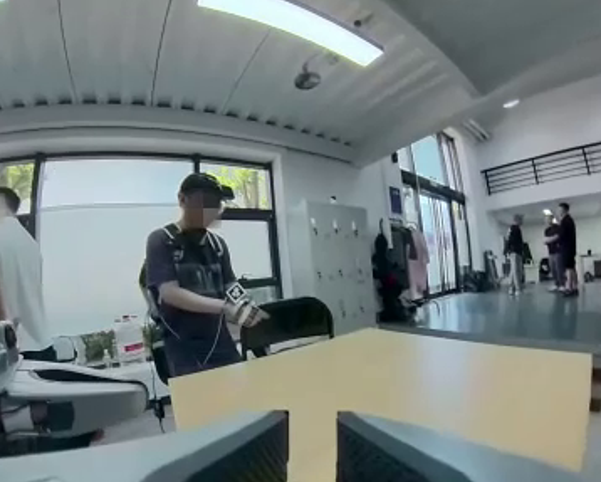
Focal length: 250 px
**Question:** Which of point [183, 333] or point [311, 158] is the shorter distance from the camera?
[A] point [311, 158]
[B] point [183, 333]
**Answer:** B

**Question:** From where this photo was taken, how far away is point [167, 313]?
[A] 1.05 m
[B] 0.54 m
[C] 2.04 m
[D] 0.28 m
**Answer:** A

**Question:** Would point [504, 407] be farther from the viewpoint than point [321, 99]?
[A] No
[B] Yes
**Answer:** A

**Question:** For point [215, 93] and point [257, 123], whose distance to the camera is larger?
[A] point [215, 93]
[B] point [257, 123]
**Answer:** B

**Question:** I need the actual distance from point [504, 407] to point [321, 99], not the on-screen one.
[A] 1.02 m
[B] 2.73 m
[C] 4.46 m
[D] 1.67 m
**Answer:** B

